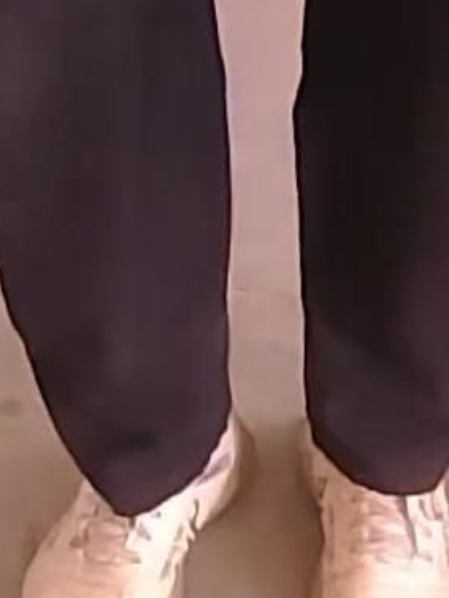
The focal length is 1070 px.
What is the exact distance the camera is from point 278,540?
778mm

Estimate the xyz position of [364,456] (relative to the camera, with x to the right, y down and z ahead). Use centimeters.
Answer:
(8.7, 9.7, 66.0)

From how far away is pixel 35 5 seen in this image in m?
0.428

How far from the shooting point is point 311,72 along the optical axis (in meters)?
0.611

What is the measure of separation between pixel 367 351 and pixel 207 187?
132mm

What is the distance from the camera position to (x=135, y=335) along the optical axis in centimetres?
58.0

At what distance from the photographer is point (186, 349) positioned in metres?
0.616

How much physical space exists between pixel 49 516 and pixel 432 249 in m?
0.373

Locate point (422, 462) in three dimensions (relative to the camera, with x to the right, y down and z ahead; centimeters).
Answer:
(12.8, 10.6, 68.7)

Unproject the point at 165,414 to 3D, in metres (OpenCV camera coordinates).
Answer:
(-0.034, 0.068, 0.621)

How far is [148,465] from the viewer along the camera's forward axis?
0.644m

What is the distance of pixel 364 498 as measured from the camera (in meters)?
0.691

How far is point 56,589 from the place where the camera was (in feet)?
2.199

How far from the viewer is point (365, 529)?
68.3 centimetres

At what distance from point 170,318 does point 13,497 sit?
0.286 metres
